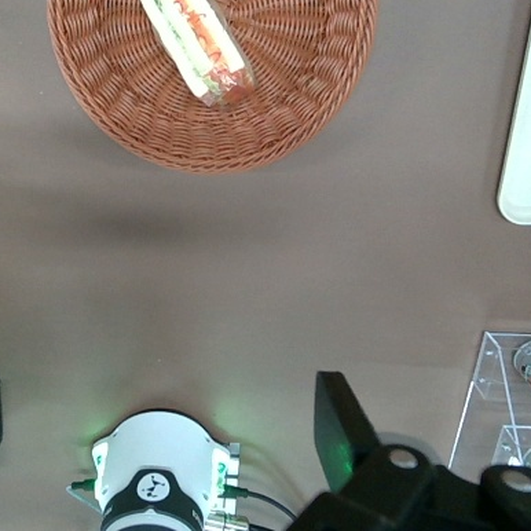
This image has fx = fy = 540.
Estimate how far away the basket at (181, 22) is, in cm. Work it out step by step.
Real span ≈ 29.0 cm
Opposite edges: (48, 22), (373, 22)
Span in the image = 373 − 48 = 325 px
Distance from the camera = focal length × real span / span in the image = 540 × 29.0 / 325 = 48.2 cm
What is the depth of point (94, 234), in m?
0.617
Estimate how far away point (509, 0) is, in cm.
51.1
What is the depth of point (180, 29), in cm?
44.6
